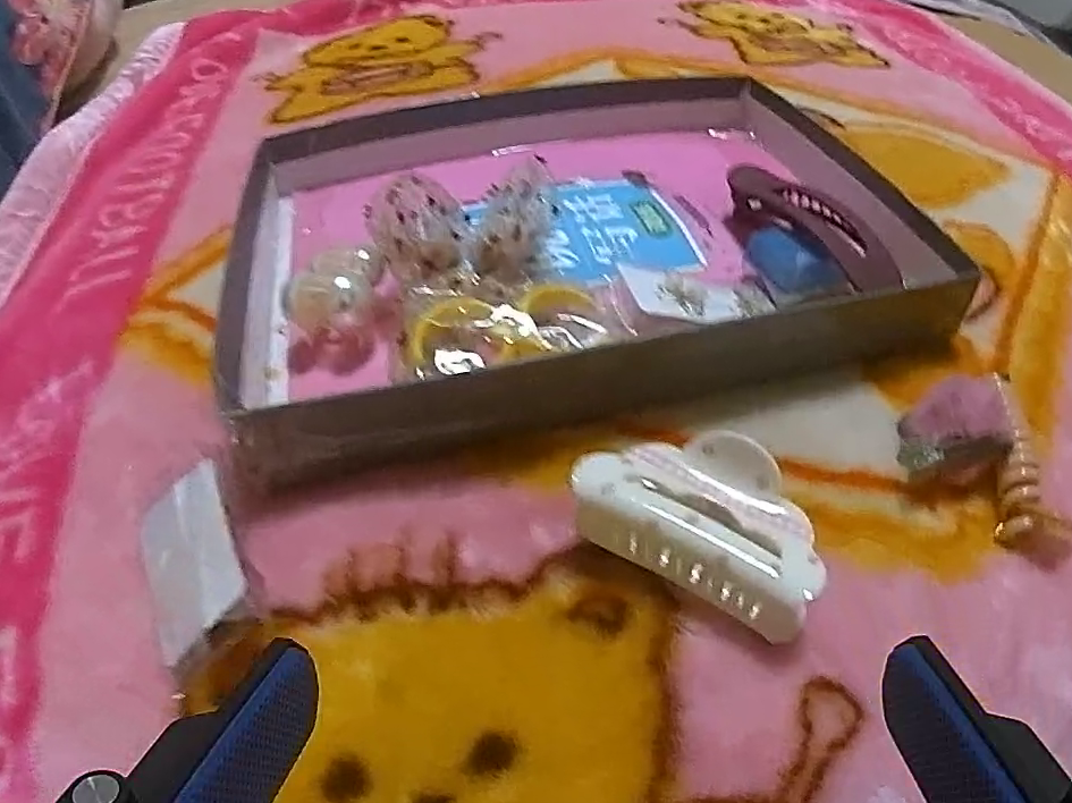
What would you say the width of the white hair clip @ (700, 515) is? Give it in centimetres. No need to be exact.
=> 5
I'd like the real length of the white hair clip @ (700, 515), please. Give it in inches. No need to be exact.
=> 3
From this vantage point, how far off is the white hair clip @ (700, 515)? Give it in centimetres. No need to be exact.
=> 19
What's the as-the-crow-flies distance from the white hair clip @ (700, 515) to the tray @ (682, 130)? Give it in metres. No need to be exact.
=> 0.31
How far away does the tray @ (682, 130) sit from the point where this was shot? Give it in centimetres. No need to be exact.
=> 41
